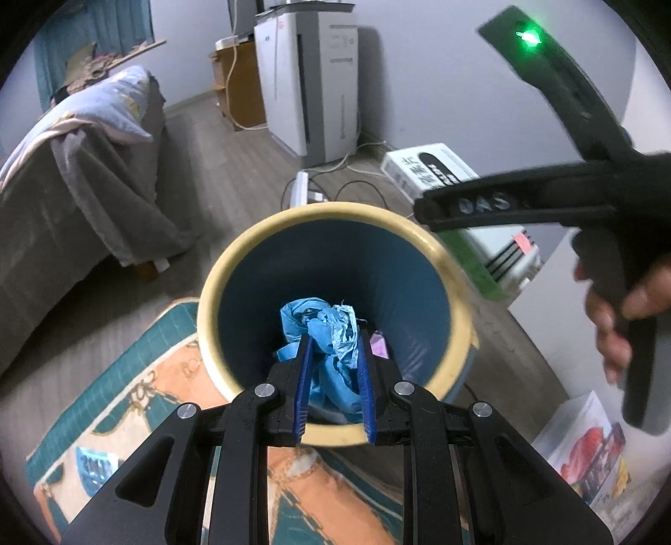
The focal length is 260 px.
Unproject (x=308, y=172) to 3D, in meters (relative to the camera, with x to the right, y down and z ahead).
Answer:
(-0.094, -0.366, 0.850)

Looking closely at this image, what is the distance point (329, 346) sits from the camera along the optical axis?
11.6cm

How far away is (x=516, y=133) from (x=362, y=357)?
2.002 ft

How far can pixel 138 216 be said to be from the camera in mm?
445

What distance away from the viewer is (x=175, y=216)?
735 millimetres

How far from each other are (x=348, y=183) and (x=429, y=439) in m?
0.82

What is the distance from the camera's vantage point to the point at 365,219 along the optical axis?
0.30 meters

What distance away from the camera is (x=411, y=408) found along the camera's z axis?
0.218ft

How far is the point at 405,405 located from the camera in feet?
0.23

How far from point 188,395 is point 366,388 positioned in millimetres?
199

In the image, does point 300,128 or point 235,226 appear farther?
point 300,128

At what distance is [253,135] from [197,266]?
33.66 inches

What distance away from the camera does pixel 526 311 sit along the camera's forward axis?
1.446 feet

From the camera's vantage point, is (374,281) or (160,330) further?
(374,281)

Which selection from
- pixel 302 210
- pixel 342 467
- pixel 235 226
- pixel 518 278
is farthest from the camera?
pixel 235 226

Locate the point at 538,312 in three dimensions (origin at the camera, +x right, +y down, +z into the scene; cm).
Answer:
(41.9, 7.4, 41.0)

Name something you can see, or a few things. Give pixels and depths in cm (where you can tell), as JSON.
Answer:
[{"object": "printed packet", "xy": [587, 453]}, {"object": "grey cover", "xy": [63, 201]}, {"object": "round bin", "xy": [235, 268], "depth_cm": 26.2}, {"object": "white appliance", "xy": [310, 84], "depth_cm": 62.7}, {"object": "box", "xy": [424, 168], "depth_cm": 17.1}]

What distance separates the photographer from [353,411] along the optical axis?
10.4 cm
